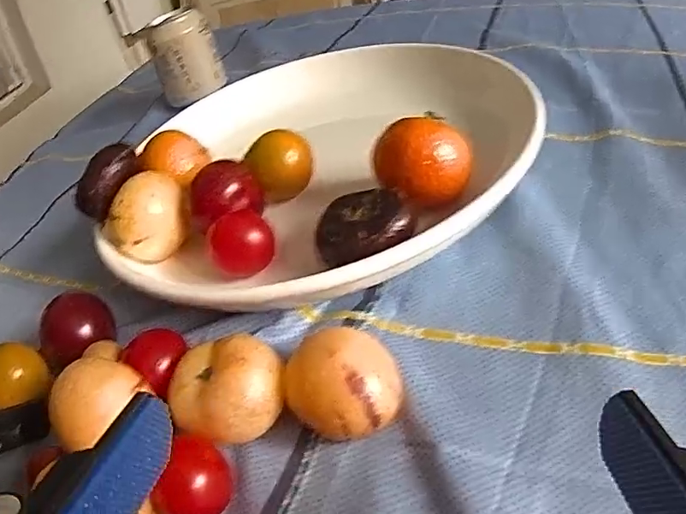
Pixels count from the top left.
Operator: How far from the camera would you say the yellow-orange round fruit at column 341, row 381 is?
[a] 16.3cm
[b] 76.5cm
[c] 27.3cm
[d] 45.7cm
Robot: [a] 16.3cm
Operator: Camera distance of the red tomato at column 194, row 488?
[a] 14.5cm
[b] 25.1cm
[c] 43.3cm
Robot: [a] 14.5cm
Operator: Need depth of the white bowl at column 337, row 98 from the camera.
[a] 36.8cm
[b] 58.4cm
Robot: [a] 36.8cm
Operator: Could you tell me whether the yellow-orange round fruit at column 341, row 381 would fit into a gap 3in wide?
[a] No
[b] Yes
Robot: [b] Yes
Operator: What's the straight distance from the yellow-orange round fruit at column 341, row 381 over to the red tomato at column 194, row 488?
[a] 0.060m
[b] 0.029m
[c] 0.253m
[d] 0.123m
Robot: [a] 0.060m
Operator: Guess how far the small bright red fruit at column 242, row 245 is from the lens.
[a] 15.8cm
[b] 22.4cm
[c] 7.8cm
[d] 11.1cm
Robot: [b] 22.4cm
